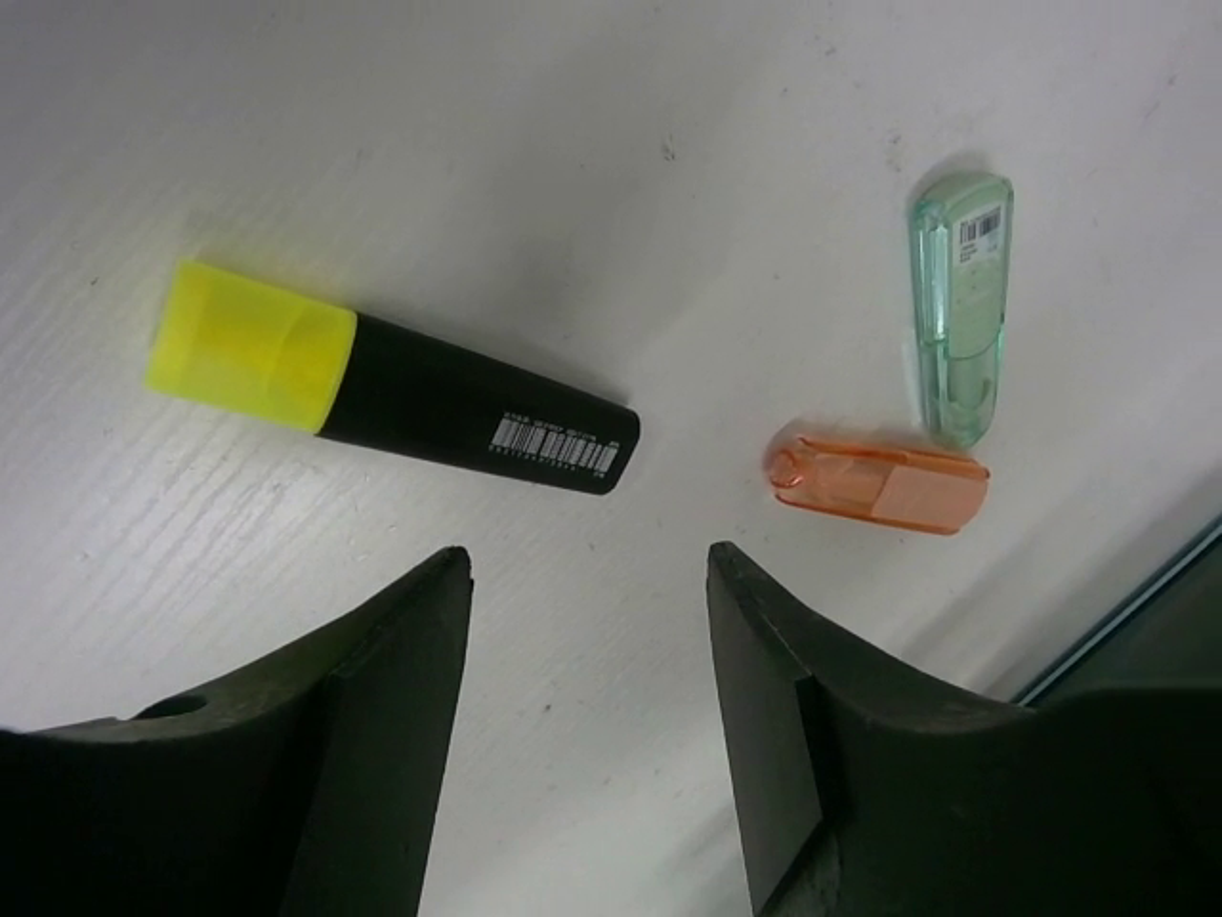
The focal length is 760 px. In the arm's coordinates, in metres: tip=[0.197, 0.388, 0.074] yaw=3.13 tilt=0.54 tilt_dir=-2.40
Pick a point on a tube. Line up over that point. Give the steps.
Tube: pixel (959, 308)
Where the gripper would land: (526, 470)
Offset right in the image ~ 0.126 m
Offset up in the image ~ 0.024 m
Image right, in the arm's axes = (cos(yaw), sin(yaw)) = (cos(3.13), sin(3.13)) = (-1.000, 0.012)
Image up, in the arm's axes = (-sin(yaw), cos(yaw)) = (-0.012, -1.000)
Move = offset right * image right + offset up * image up = 0.126 * (-1.000, 0.012) + 0.024 * (-0.012, -1.000) = (-0.126, -0.022) m
Goal = tip + move = (0.197, 0.388) + (-0.126, -0.022) = (0.071, 0.366) m
Length of the move = sqrt((-0.126)**2 + (-0.022)**2) = 0.128 m
Lined up already (within 0.02 m)? 0.128 >= 0.02, so no
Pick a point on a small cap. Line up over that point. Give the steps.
Small cap: pixel (883, 484)
Where the gripper would land: (526, 470)
Offset right in the image ~ 0.111 m
Offset up in the image ~ -0.030 m
Image right, in the arm's axes = (cos(yaw), sin(yaw)) = (cos(3.13), sin(3.13)) = (-1.000, 0.012)
Image up, in the arm's axes = (-sin(yaw), cos(yaw)) = (-0.012, -1.000)
Move = offset right * image right + offset up * image up = 0.111 * (-1.000, 0.012) + (-0.030) * (-0.012, -1.000) = (-0.111, 0.031) m
Goal = tip + move = (0.197, 0.388) + (-0.111, 0.031) = (0.086, 0.419) m
Length of the move = sqrt((-0.111)**2 + 0.031**2) = 0.115 m
Lined up already (within 0.02 m)? 0.115 >= 0.02, so no
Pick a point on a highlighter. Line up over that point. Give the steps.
Highlighter: pixel (461, 409)
Where the gripper would land: (526, 470)
Offset right in the image ~ -0.013 m
Offset up in the image ~ 0.020 m
Image right, in the arm's axes = (cos(yaw), sin(yaw)) = (cos(3.13), sin(3.13)) = (-1.000, 0.012)
Image up, in the arm's axes = (-sin(yaw), cos(yaw)) = (-0.012, -1.000)
Move = offset right * image right + offset up * image up = -0.013 * (-1.000, 0.012) + 0.020 * (-0.012, -1.000) = (0.013, -0.020) m
Goal = tip + move = (0.197, 0.388) + (0.013, -0.020) = (0.210, 0.368) m
Length of the move = sqrt(0.013**2 + (-0.020)**2) = 0.024 m
Lined up already (within 0.02 m)? 0.024 >= 0.02, so no
